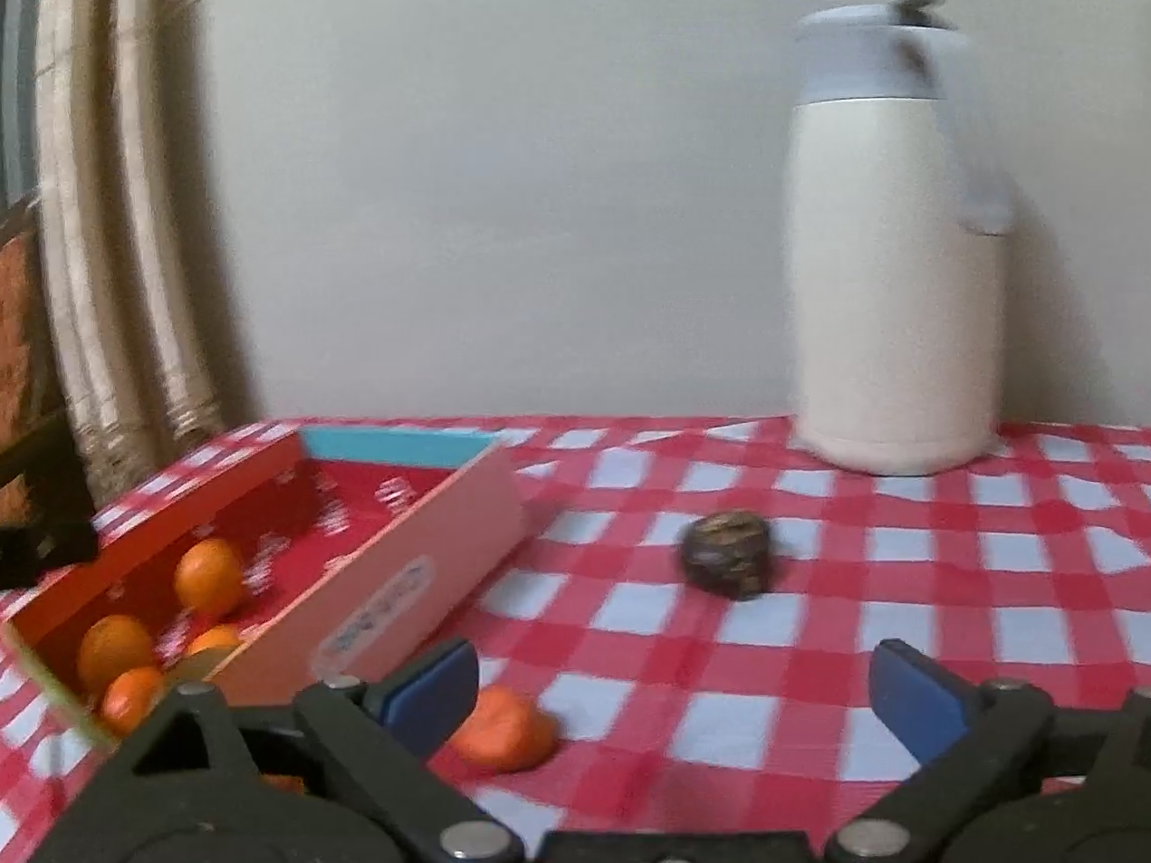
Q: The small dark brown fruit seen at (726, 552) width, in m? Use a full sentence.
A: The small dark brown fruit seen at (726, 552) is approximately 0.040 m in width.
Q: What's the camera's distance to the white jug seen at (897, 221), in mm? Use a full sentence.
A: The range from the camera to the white jug seen at (897, 221) is 311 mm.
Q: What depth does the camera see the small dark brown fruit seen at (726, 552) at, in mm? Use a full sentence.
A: The distance between the lens and the small dark brown fruit seen at (726, 552) is 281 mm.
